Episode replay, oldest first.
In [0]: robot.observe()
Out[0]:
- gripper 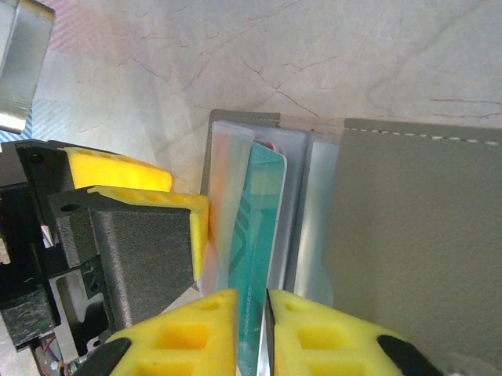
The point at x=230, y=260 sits 12.5 cm from the camera.
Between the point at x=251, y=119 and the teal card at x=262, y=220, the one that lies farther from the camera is the point at x=251, y=119.
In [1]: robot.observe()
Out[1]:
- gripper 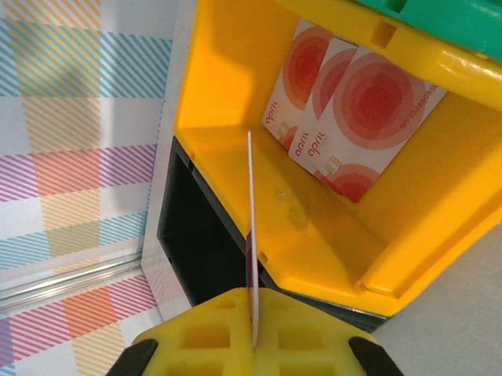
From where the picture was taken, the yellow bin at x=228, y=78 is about 21.7 cm away.
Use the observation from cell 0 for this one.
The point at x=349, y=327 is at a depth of 6.8 cm.
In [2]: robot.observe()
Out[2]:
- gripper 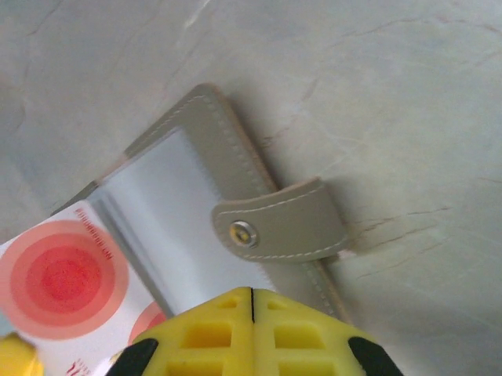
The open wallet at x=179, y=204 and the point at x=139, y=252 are 3.9 cm apart.
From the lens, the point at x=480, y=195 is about 7.5 cm away.
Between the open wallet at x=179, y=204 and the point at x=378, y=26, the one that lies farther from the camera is the open wallet at x=179, y=204.
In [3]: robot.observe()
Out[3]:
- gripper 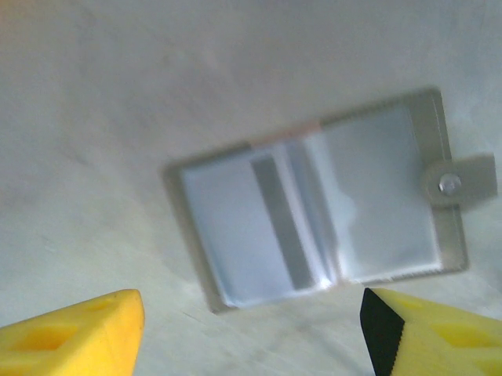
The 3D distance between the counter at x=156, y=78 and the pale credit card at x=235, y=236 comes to 10.9 cm.
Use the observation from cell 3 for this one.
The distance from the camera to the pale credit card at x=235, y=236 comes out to 19.9 cm.
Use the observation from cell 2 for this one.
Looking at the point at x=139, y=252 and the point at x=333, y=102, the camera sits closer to the point at x=333, y=102.
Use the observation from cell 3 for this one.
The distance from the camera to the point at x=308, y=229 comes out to 19.1 cm.
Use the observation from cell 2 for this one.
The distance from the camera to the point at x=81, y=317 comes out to 13.7 cm.
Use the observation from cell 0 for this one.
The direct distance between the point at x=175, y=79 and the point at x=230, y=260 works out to 12.6 cm.
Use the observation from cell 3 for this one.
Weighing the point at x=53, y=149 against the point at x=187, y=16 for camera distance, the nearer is the point at x=187, y=16.
